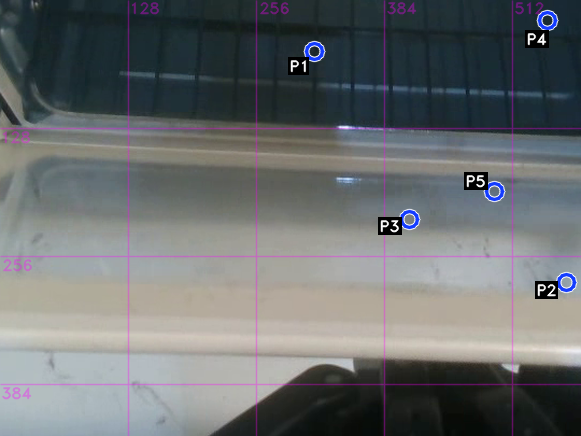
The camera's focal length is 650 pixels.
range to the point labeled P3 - 392 millimeters
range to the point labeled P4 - 436 millimeters
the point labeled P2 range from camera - 385 millimeters
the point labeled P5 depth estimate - 402 millimeters
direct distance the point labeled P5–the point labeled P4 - 126 millimeters
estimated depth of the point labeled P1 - 418 millimeters
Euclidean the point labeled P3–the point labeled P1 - 124 millimeters
